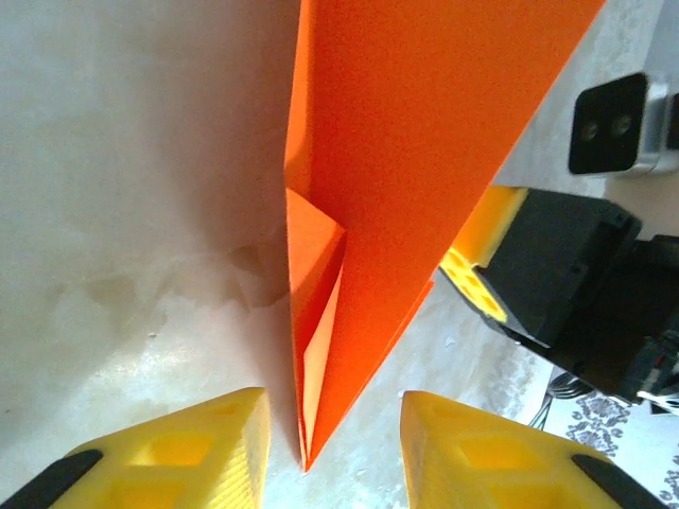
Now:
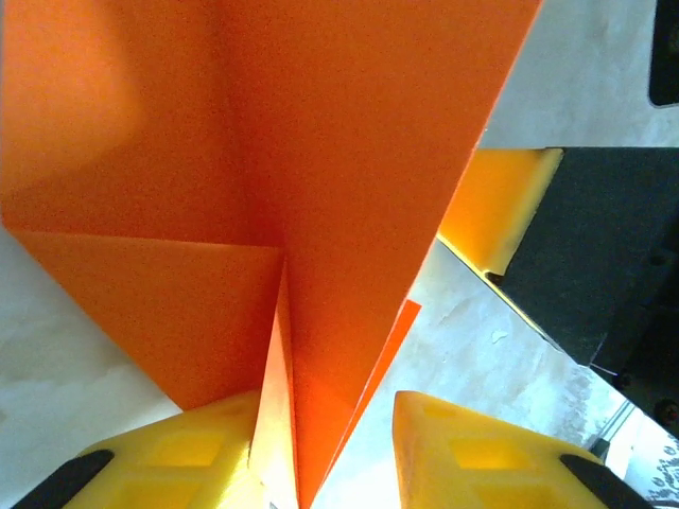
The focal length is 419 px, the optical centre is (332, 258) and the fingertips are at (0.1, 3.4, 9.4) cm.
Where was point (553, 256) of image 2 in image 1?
[517, 258]
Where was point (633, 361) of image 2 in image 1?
[559, 338]
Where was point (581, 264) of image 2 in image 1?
[533, 266]
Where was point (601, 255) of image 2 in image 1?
[545, 261]
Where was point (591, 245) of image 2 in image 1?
[540, 254]
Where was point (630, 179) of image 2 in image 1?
[566, 212]
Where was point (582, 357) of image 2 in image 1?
[531, 331]
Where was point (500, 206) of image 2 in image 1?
[485, 220]
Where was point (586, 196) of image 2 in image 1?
[540, 220]
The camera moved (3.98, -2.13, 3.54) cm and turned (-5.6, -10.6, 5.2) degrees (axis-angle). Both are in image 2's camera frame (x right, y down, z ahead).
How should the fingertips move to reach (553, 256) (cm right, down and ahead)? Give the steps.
Same point in image 1: (517, 258)
Lens distortion: small
Without the rotation = (517, 258) rotated by (5.6, 10.6, -5.2) degrees = (618, 192)
Disparity in x = 618 − 553 = 65 px
Pixels from centre = 618 − 332 = 286 px
Depth = (focal length × move right − pixels from centre × move ahead) ÷ disparity = (419 × 3.98 − 286 × 3.54) ÷ 65 = (1667.62 − 1012.44) ÷ 65 = 655.18 ÷ 65 = 10.1 cm
Right of the camera = (x − centre x) × depth ÷ focal length = (553 − 332) × 10.1 ÷ 419 = 5.3 cm
Down from the camera = (y − centre y) × depth ÷ focal length = (256 − 258) × 10.1 ÷ 419 = 0.0 cm
Offset = (right, down, depth) − fingertips = (5.3, 0.0, 10.1) − (0.1, 3.4, 9.4) = (5.2, -3.4, 0.7) cm
Between the fingers? no
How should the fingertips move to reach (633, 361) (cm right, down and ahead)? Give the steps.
Same point in image 1: (559, 338)
Lens distortion: small
Without the rotation = (559, 338) rotated by (5.6, 10.6, -5.2) degrees = (674, 277)
Disparity in y = 277 − 361 = -84 px
Pixels from centre = 277 − 258 = 19 px
Depth = (focal length × move down − pixels from centre × move ahead) ÷ disparity = (419 × (-2.13) − 19 × 3.54) ÷ (-84) = (-892.47 − 67.26) ÷ (-84) = -959.73 ÷ (-84) = 11.4 cm
Right of the camera = (x − centre x) × depth ÷ focal length = (633 − 332) × 11.4 ÷ 419 = 8.2 cm
Down from the camera = (y − centre y) × depth ÷ focal length = (361 − 258) × 11.4 ÷ 419 = 2.8 cm
Offset = (right, down, depth) − fingertips = (8.2, 2.8, 11.4) − (0.1, 3.4, 9.4) = (8.1, -0.6, 2.0) cm
Between the fingers? no
